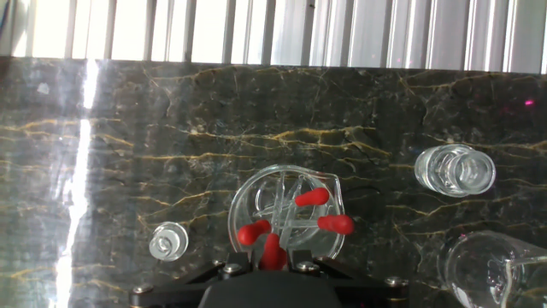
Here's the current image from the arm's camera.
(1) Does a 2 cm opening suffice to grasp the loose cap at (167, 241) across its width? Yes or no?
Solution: no
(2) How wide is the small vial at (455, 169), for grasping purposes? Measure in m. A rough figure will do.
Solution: 0.04 m
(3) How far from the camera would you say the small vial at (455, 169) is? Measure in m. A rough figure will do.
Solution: 0.31 m
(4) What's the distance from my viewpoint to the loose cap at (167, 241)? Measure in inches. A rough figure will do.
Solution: 15 in
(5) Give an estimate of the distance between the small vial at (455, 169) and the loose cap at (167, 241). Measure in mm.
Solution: 269 mm
